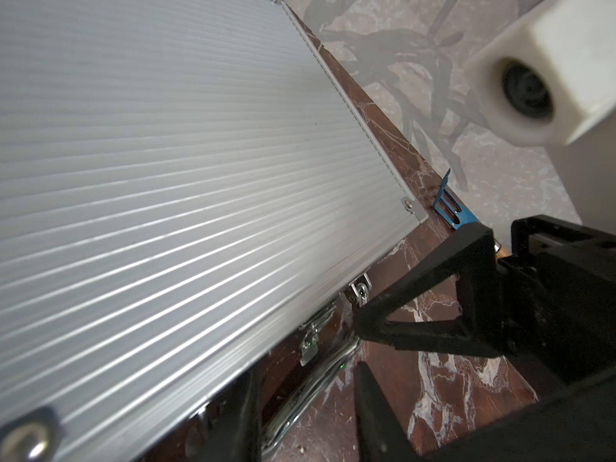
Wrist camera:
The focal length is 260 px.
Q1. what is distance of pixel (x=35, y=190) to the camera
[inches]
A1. 2.9 in

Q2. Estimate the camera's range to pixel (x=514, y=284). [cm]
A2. 12.2 cm

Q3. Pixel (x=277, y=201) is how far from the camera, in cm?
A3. 11.1 cm

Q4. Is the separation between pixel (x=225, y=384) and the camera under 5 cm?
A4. nope

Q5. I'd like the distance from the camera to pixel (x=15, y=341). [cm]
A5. 6.0 cm

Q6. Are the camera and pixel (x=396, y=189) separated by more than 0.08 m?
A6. yep

